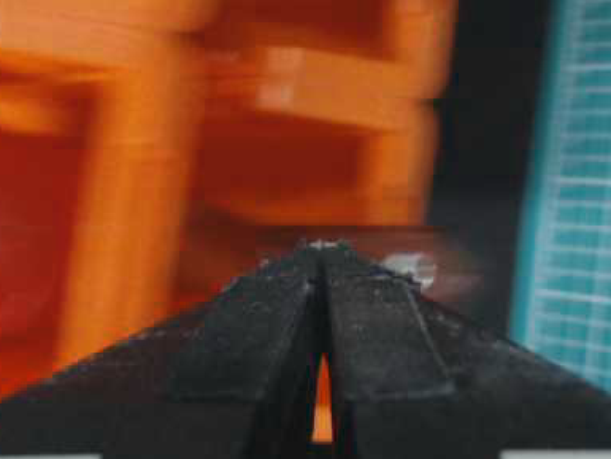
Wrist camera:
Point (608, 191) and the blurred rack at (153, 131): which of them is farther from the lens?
Point (608, 191).

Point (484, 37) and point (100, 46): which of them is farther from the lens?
Point (484, 37).

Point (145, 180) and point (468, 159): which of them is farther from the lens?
Point (468, 159).

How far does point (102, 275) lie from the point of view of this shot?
About 245mm.

